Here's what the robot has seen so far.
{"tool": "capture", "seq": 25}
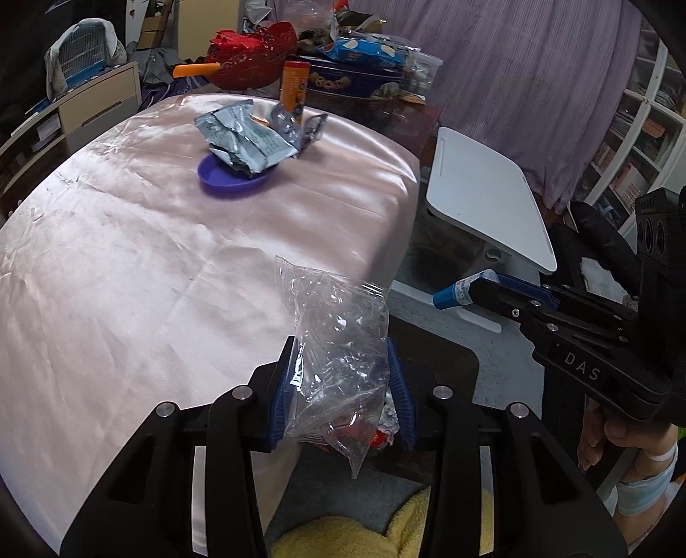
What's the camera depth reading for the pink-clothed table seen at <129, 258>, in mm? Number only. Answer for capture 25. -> 150
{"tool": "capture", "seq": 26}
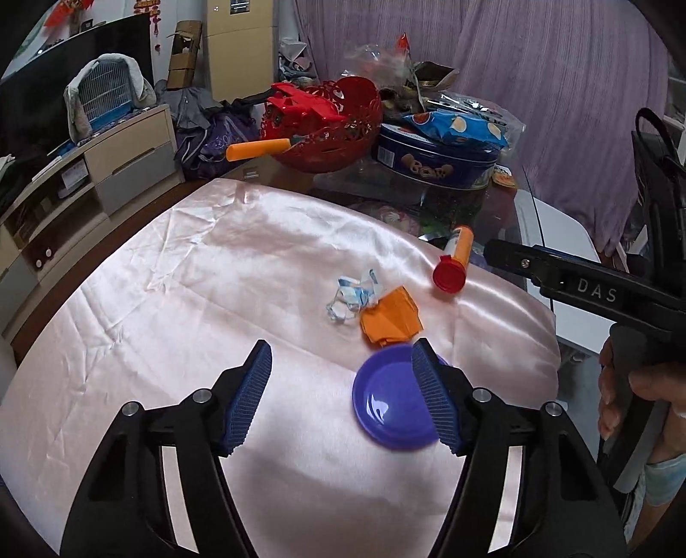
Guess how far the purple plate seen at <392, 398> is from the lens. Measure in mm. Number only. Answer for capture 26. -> 171
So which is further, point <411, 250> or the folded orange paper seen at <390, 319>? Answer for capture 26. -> point <411, 250>
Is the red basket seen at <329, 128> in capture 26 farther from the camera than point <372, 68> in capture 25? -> no
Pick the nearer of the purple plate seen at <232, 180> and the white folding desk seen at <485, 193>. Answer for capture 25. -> purple plate
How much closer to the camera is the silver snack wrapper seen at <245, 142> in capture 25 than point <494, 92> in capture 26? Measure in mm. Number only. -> 785
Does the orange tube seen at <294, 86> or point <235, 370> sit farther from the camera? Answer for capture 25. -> orange tube seen at <294, 86>
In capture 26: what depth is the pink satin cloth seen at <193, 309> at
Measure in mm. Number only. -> 215
